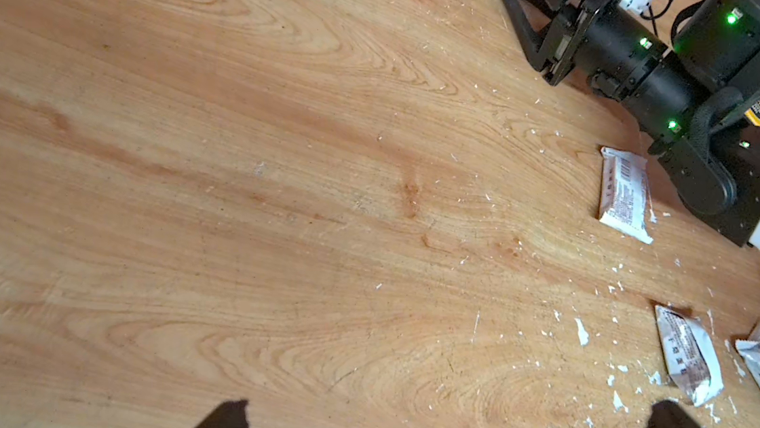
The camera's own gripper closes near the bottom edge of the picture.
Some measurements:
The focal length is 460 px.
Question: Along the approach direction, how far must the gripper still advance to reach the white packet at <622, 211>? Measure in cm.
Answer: approximately 28.0 centimeters

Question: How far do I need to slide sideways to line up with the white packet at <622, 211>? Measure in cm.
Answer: 16.1 centimeters right

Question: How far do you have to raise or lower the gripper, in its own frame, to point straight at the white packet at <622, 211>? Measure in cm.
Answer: 12.9 centimeters down

